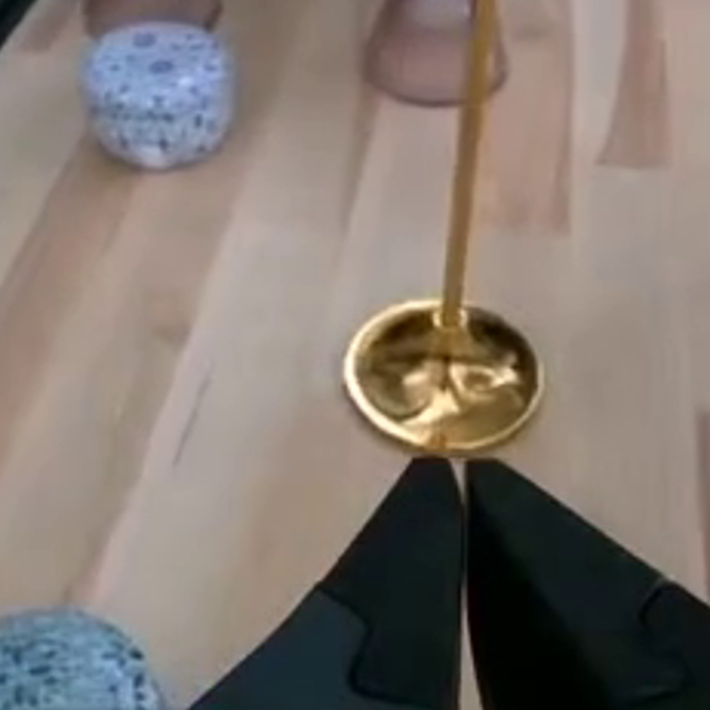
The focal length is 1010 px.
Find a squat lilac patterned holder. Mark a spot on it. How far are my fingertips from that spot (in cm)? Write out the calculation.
Where the fingertips would meet: at (481, 516), depth ≈ 10.9 cm
Squat lilac patterned holder: at (158, 75), depth ≈ 39.7 cm
Ahead = object depth - fingertip depth = 39.7 - 10.9 = 28.8 cm
Right of the fingertips ≈ -10.0 cm
Down from the fingertips ≈ -12.5 cm
Straight-line distance = √(ahead² + right² + down²) = √(28.8² + (-10.0)² + (-12.5)²) = 32.9 cm
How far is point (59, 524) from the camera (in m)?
0.306
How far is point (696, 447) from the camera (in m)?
0.329
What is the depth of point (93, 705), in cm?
22.8
